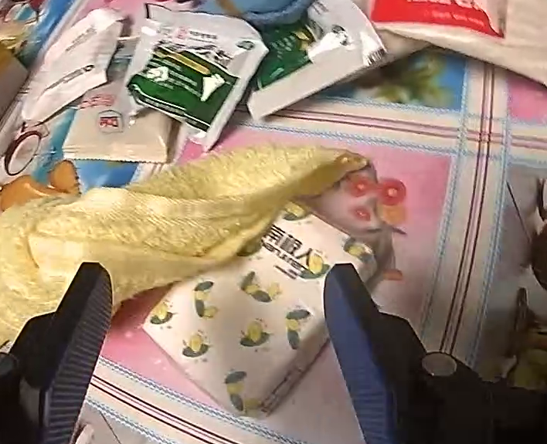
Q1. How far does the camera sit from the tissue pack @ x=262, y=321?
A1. 6.2 in

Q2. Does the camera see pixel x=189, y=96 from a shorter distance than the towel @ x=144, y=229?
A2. nope

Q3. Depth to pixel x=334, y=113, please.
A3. 8.4 in

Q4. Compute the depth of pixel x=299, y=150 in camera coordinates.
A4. 7.1 in

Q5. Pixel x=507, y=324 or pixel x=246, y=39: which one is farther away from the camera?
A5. pixel x=246, y=39

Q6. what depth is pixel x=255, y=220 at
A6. 6.7 in

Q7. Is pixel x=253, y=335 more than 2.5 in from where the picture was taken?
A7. yep

